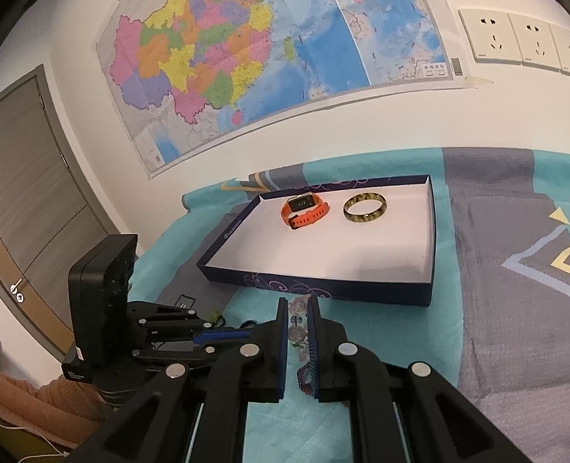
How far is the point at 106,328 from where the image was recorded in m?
0.109

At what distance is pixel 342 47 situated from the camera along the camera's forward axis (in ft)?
0.925

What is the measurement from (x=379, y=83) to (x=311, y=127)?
15.0 cm

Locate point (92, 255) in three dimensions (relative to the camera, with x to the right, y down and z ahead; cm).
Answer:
(-12.1, 1.2, 11.3)

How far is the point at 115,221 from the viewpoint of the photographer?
4.067 ft

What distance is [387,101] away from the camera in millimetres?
309

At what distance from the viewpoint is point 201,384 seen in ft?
0.207

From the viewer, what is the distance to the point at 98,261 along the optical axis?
10.9cm

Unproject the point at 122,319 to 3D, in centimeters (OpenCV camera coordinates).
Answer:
(-12.7, 6.5, 14.4)

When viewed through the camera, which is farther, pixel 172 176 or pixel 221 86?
pixel 172 176

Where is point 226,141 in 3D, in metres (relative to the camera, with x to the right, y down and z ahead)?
(-0.136, -0.210, 0.514)

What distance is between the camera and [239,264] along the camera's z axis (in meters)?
0.333

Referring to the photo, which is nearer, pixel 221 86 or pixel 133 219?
pixel 221 86

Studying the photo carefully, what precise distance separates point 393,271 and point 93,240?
61.93 inches

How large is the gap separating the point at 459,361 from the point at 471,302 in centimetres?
5.6

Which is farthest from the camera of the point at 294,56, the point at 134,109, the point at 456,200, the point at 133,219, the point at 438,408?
the point at 133,219

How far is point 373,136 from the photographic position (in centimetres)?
35.7

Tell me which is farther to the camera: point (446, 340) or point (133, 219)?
point (133, 219)

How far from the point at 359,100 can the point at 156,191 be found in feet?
2.569

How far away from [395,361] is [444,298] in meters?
0.072

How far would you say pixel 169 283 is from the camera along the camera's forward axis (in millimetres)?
377

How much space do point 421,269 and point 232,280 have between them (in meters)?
0.223

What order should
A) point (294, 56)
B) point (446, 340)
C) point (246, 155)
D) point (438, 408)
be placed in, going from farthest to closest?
point (246, 155) → point (294, 56) → point (446, 340) → point (438, 408)
